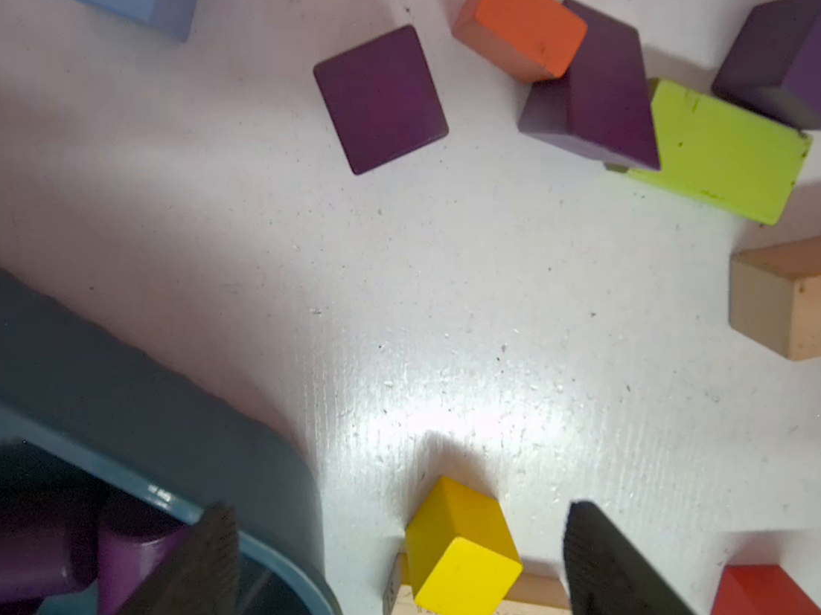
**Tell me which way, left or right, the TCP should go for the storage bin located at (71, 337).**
left

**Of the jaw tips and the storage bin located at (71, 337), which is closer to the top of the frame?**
the storage bin located at (71, 337)

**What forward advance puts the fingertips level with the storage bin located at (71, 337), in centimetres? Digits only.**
5.8

